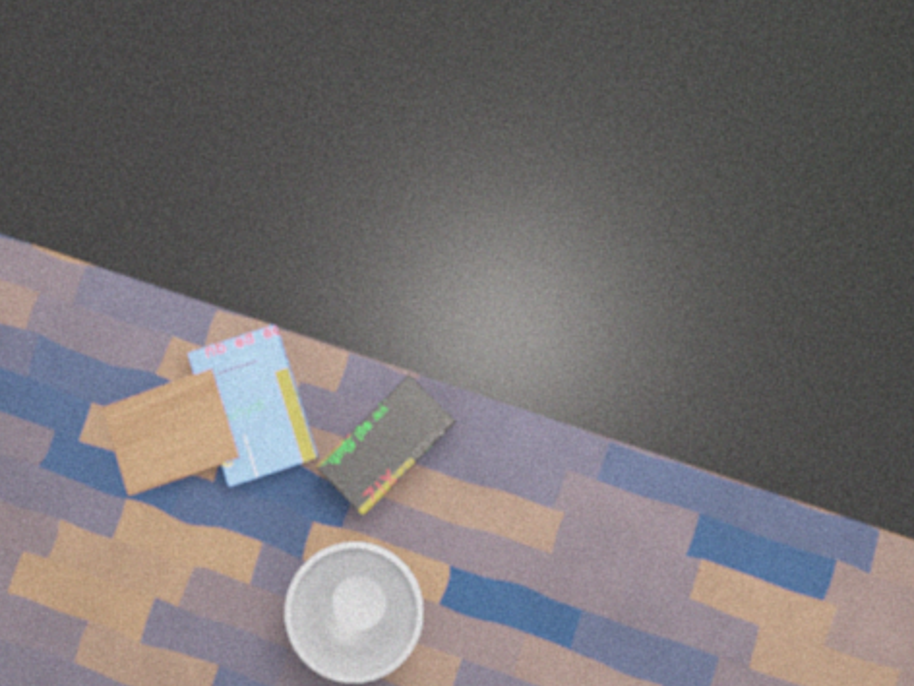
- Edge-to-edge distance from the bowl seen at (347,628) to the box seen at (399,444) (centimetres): 1.8
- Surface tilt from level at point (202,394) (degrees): 11
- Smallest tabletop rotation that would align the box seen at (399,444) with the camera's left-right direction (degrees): 45
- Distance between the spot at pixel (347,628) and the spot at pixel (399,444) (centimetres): 13.1
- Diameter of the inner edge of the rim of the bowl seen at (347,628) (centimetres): 8.1
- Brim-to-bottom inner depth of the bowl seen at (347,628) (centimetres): 4.4
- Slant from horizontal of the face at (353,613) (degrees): 0
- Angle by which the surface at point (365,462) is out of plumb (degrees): 90
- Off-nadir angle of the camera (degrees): 7
